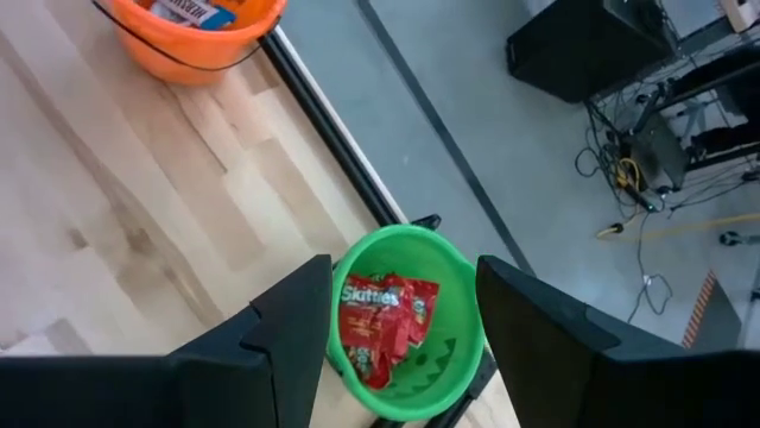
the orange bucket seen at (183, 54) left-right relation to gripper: Left.
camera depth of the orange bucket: 13.2 inches.
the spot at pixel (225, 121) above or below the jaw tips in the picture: Above.
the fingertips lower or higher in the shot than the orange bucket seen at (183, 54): Lower.
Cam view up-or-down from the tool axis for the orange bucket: Up.
